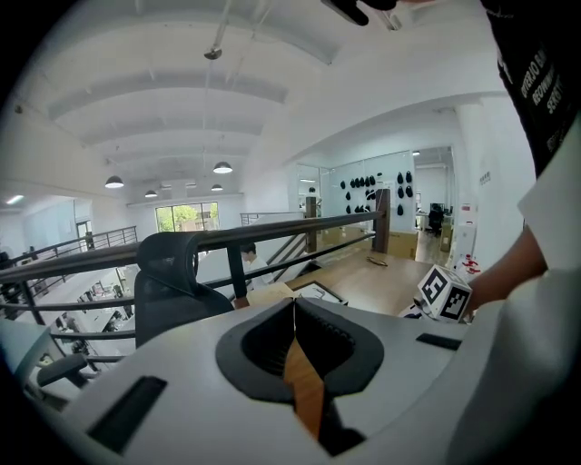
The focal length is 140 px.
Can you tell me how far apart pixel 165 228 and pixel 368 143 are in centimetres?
765.9

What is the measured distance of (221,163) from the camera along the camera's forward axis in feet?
10.466

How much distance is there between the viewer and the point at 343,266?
758 mm

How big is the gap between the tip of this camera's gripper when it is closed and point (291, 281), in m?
0.570

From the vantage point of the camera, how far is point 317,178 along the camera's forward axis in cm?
419.9

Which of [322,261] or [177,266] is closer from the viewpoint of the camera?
[177,266]

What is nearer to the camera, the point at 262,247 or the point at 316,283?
the point at 316,283

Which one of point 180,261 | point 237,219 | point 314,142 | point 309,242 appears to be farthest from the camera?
point 237,219

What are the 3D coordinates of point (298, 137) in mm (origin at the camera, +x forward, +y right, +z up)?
(2397, 134, 1852)

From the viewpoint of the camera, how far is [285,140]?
276.2 centimetres

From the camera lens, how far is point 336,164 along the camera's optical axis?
3940mm

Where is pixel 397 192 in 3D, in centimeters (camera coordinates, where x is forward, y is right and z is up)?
(269.0, 248.1, 90.0)

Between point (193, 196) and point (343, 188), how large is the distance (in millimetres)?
5730

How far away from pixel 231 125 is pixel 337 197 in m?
3.867

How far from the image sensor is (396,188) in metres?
2.686

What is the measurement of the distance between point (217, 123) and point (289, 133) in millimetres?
2174

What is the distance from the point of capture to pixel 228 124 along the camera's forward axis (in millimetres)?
3106

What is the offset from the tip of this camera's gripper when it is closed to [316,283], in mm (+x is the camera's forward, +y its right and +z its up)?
(489, 106, -188)

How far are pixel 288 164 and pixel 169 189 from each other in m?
4.924

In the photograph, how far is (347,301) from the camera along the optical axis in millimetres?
458

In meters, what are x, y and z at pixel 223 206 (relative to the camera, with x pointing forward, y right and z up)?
(5.614, -2.970, 1.084)

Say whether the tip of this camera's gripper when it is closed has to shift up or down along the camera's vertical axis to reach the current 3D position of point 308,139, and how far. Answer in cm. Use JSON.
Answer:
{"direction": "up", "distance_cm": 171.6}

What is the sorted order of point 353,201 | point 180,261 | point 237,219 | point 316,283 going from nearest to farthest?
point 180,261
point 316,283
point 353,201
point 237,219

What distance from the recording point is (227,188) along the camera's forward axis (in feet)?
18.382

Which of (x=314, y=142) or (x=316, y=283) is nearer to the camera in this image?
(x=316, y=283)

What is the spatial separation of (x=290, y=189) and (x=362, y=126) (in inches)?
89.77

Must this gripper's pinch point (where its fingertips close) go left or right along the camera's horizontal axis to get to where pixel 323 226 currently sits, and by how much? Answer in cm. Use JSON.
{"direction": "right", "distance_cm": 20.1}
